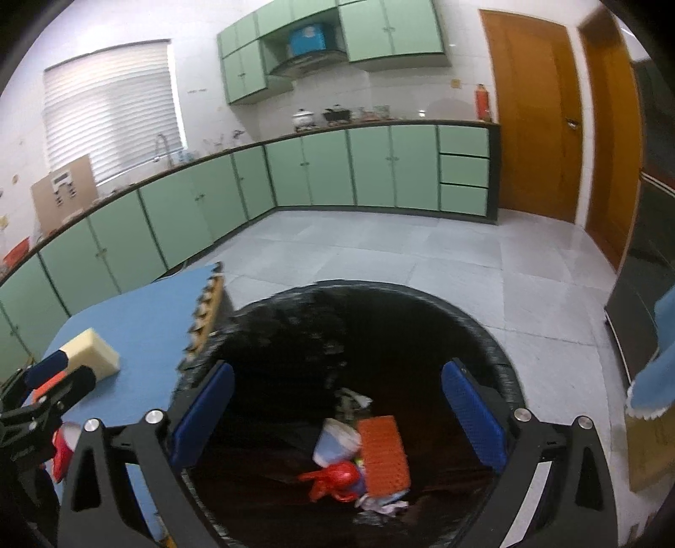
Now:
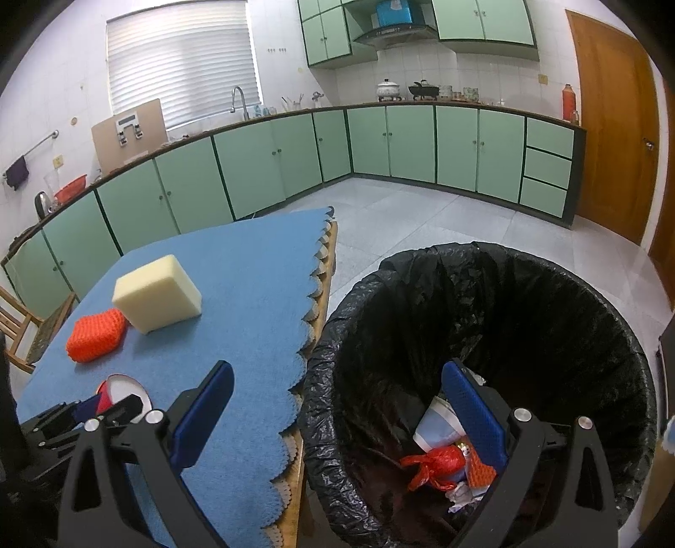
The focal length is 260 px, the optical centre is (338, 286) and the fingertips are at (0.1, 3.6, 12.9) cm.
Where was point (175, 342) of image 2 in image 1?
[105, 393]
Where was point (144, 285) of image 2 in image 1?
[75, 353]
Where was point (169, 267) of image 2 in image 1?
[90, 338]
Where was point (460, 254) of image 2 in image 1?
[296, 298]
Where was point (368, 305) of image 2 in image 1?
[215, 355]
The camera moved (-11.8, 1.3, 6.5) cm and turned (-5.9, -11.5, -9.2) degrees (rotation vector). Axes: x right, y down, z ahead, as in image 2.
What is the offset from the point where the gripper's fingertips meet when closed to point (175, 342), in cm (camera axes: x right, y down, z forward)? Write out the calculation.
In image 1: (105, 393)
Lens distortion: too large to triangulate
Estimated depth ≈ 24.4 cm
Right of the camera ≈ -18.1 cm
Down from the camera ≈ 6.2 cm
From the fingertips = (right, down, depth) − fingertips = (-18.1, 6.2, 24.4) − (0.1, 3.6, 12.9) = (-18.2, 2.6, 11.5) cm
Between the fingers? no
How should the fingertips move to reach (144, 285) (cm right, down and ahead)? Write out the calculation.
In image 1: (75, 353)
Lens distortion: too large to triangulate
Estimated depth ≈ 21.4 cm
Right of the camera ≈ -20.1 cm
Down from the camera ≈ -0.1 cm
From the fingertips = (right, down, depth) − fingertips = (-20.1, -0.1, 21.4) − (0.1, 3.6, 12.9) = (-20.2, -3.7, 8.5) cm
Between the fingers? no
